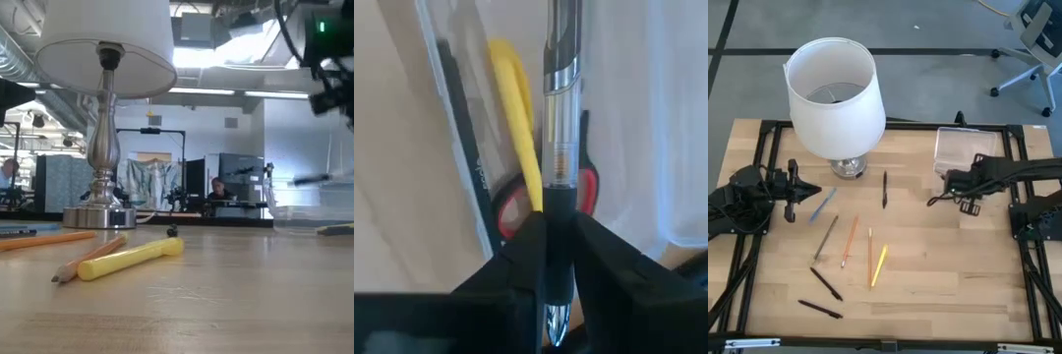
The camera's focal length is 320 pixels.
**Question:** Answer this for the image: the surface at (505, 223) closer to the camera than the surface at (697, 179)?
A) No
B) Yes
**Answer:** B) Yes

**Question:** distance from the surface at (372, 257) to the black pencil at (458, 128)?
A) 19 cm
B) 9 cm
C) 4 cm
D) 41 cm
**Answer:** B) 9 cm

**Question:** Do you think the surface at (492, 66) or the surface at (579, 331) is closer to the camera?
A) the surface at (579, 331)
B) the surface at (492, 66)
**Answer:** B) the surface at (492, 66)

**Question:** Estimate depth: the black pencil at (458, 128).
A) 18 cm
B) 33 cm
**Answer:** A) 18 cm

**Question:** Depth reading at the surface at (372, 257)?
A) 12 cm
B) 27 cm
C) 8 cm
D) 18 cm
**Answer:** D) 18 cm

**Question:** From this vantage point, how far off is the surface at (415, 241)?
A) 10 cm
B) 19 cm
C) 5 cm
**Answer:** B) 19 cm

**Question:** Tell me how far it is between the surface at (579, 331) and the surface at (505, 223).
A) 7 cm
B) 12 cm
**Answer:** B) 12 cm

